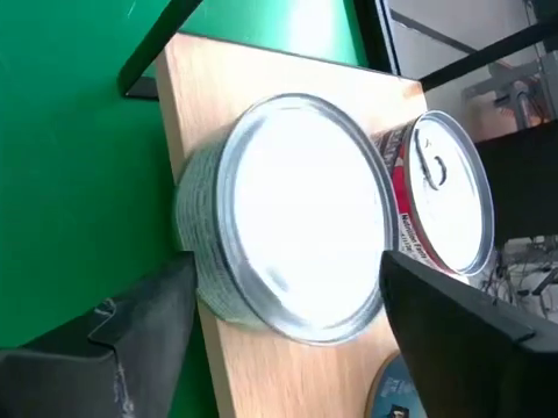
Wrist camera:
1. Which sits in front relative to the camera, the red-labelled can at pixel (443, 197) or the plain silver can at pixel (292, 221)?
The plain silver can.
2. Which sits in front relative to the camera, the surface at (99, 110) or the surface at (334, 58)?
The surface at (99, 110).
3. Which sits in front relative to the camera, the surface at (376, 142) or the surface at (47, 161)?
The surface at (47, 161).
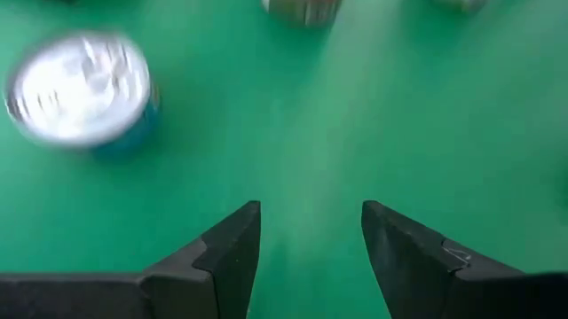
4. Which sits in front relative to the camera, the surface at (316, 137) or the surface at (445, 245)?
The surface at (445, 245).
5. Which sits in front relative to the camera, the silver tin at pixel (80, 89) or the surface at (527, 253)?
The silver tin at pixel (80, 89).
